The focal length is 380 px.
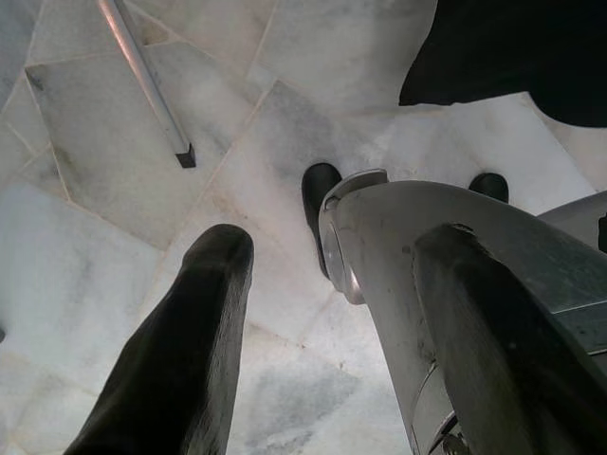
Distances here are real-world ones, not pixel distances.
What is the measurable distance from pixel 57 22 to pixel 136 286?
0.41 metres

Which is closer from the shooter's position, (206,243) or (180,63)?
(206,243)

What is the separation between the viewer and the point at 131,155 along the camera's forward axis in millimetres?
580

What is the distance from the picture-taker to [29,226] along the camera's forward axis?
0.59 meters

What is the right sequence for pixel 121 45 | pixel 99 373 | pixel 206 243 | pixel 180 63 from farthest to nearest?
pixel 99 373
pixel 180 63
pixel 121 45
pixel 206 243

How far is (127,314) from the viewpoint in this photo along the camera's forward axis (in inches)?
24.51

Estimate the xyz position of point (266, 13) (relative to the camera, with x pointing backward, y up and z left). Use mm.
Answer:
(-557, 320, 56)

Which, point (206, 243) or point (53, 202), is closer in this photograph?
point (206, 243)

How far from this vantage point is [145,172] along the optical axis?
23.03 inches

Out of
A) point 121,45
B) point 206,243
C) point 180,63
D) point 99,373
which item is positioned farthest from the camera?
point 99,373

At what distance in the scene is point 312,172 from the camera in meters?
0.59

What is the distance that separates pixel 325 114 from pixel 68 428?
0.68m

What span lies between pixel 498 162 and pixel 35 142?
71.7 cm

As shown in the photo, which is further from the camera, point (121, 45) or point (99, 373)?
point (99, 373)

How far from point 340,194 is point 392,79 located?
29.8 cm

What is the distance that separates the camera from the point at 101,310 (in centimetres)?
62.0

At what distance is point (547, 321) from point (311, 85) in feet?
1.85

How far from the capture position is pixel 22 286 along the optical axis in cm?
60.9

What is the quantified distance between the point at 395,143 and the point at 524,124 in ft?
0.67

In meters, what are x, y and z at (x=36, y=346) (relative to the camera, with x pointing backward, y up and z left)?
(-0.626, -0.191, 0.445)

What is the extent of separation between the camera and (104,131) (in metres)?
0.57

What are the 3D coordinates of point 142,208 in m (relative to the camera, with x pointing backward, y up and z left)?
(-0.594, 0.036, 0.254)

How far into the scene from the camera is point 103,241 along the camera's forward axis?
601 millimetres
